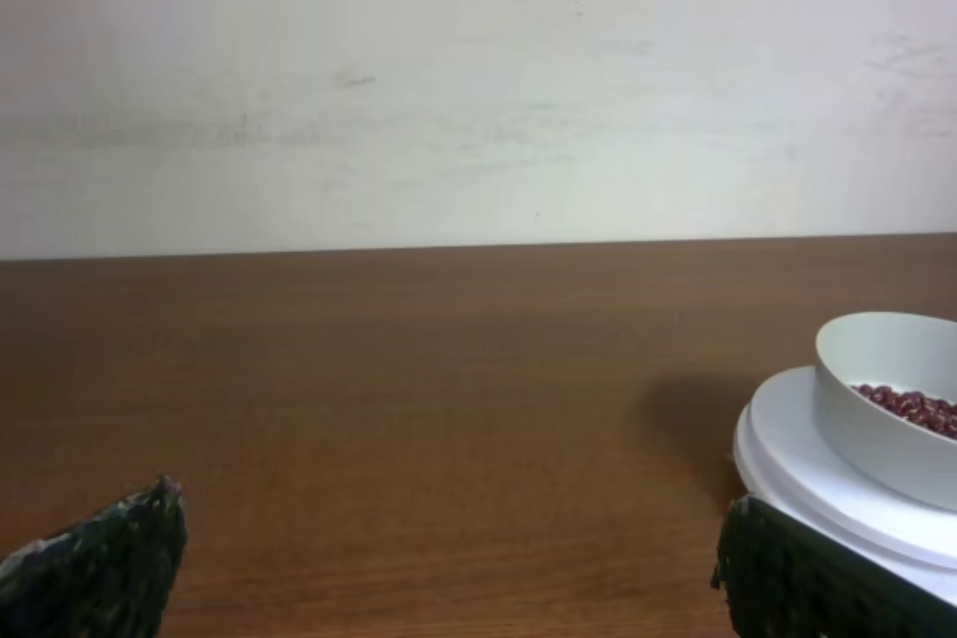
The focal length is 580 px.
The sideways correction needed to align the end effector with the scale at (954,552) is 21.7 cm to the right.
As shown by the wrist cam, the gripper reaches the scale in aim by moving down.
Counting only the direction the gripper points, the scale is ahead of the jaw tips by 11.0 cm.
